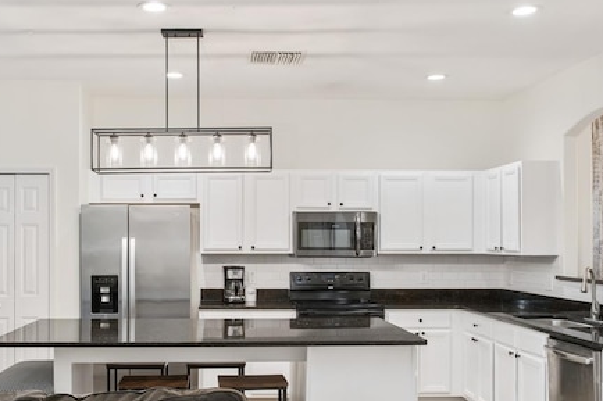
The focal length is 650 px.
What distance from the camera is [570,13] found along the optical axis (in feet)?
12.9

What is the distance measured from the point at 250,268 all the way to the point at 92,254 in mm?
1480

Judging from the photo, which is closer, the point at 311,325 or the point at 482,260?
the point at 311,325

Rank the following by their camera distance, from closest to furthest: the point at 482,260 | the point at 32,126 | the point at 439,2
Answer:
the point at 439,2 → the point at 32,126 → the point at 482,260

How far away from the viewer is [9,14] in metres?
3.69

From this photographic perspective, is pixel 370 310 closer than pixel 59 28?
No

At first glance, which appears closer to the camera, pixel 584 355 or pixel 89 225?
pixel 584 355

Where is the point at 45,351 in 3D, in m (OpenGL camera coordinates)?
(-2.11, -1.24, -5.16)

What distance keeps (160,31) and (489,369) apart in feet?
11.3

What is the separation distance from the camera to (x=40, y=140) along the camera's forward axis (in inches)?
209

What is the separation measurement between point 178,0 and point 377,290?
3.53m

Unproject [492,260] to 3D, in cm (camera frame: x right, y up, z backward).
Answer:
(179, -57, -630)

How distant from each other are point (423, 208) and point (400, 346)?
8.19 ft

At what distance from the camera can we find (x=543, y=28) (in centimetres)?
419

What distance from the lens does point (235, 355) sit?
3.52 meters

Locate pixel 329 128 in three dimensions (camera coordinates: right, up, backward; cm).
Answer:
(26, 67, -621)

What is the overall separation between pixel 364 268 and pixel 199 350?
296 cm

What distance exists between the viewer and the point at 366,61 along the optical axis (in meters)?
4.87

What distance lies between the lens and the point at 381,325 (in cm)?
404

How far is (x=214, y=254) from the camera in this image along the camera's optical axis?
5.99m

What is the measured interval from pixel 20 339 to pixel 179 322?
1.02m

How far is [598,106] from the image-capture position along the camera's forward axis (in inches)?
187

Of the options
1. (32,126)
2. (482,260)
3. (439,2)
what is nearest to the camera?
(439,2)
